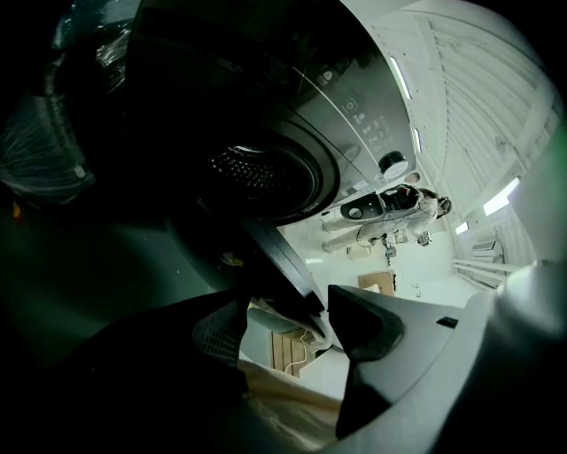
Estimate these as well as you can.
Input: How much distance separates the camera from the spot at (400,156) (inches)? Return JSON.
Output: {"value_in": 8.3}
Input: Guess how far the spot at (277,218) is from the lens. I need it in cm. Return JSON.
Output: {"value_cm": 49.9}
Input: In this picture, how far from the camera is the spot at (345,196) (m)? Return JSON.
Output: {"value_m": 0.358}
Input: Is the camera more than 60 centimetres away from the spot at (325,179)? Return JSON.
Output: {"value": false}
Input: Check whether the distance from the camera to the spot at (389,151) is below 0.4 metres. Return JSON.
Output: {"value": true}
